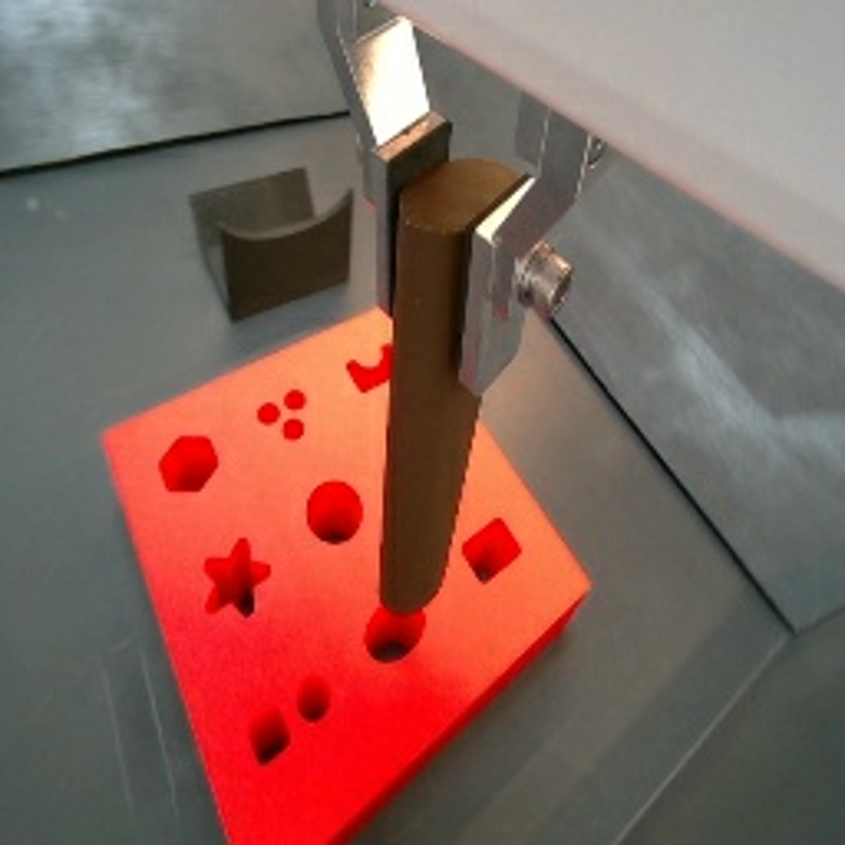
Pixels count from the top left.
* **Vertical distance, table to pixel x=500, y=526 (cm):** 4.5
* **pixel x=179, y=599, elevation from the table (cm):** 5.0
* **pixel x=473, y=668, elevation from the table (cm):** 4.9
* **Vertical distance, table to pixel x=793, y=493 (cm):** 4.3
